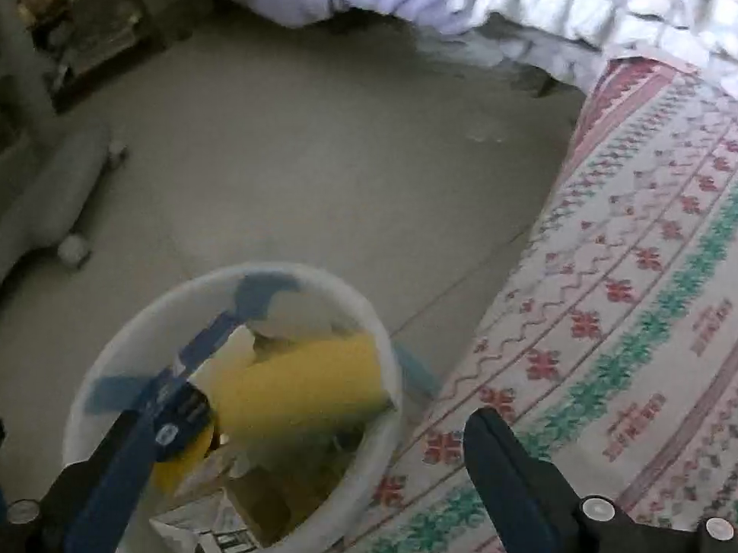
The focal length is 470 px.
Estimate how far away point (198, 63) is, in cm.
119.5
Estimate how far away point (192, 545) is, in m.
0.173
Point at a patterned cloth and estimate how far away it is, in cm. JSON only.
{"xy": [698, 335], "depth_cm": 16.1}
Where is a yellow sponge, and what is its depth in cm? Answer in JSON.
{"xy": [317, 382], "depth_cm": 18.8}
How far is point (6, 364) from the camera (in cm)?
71.3
